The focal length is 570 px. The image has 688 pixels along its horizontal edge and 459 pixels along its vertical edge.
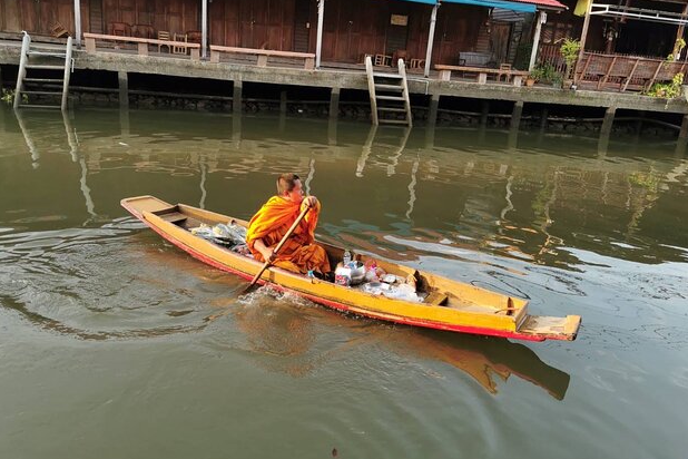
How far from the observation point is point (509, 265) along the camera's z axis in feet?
22.9

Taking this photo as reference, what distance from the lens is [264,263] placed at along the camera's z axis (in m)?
5.72

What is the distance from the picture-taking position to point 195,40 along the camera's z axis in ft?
57.8

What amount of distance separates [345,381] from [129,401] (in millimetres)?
1591

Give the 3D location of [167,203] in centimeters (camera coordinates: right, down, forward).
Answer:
(-246, -37, 805)

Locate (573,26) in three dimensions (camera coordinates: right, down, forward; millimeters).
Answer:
(8039, -7104, 19922)

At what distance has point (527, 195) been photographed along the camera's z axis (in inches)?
411

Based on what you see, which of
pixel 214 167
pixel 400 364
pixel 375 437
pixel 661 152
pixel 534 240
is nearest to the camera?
pixel 375 437

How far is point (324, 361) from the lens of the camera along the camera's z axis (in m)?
4.76

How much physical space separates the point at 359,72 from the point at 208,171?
755 cm

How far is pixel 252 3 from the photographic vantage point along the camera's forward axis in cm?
1789

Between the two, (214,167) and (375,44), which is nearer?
(214,167)

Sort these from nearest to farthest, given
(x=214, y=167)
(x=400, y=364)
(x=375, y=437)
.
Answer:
1. (x=375, y=437)
2. (x=400, y=364)
3. (x=214, y=167)

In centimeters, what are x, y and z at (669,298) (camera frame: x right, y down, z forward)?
(361, 76, 632)

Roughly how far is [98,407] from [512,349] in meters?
3.38

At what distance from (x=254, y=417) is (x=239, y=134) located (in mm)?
10617

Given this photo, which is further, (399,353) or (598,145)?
(598,145)

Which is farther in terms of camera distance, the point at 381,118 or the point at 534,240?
the point at 381,118

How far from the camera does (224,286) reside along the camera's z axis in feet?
19.6

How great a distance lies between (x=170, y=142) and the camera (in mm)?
12354

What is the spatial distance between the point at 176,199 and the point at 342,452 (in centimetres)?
577

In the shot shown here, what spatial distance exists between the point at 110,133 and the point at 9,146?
7.40 feet

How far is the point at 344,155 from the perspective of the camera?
12551mm
